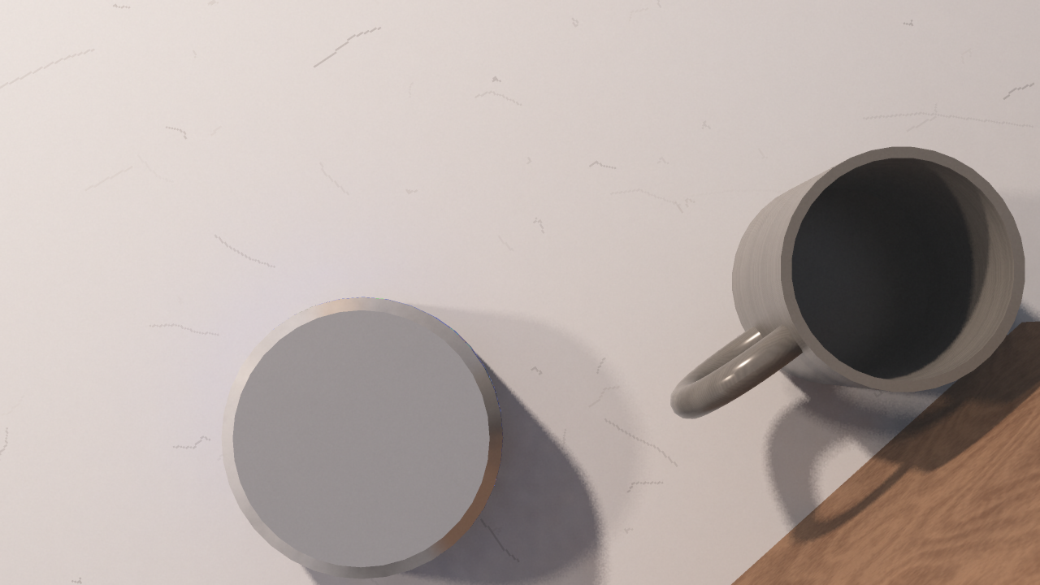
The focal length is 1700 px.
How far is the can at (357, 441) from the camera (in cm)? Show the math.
Physical span ≈ 8.5 cm
Opposite edges: (262, 537), (462, 338)
Apparent span = √((462 - 262)² + (537 - 338)²) = 282 px
Distance = focal length · physical span / apparent span = 1700 · 8.5 / 282 = 51.2 cm
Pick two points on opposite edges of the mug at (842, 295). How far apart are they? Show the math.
Physical span ≈ 5.9 cm
Opposite edges: (827, 170), (854, 387)
Apparent span = √((854 - 827)² + (387 - 170)²) = 219 px
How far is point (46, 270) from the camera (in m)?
0.55
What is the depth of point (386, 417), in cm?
51.0
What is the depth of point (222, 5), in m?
0.55
